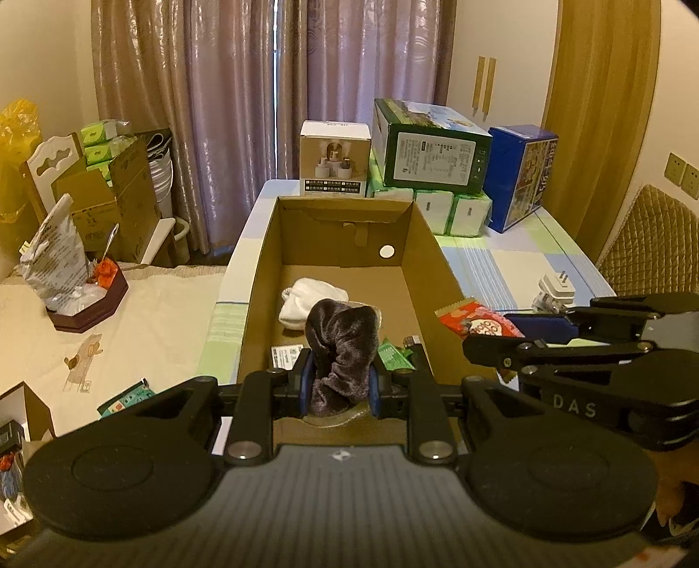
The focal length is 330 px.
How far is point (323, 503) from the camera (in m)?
0.046
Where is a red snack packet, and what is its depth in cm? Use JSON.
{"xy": [467, 316], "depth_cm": 20.3}
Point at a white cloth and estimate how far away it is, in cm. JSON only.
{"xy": [306, 292], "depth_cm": 43.3}
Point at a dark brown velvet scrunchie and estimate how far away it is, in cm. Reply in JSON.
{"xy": [340, 332], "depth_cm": 14.3}
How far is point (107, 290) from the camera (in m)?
0.780
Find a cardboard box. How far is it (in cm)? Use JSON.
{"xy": [426, 147], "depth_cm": 54.9}
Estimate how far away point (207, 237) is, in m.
1.772
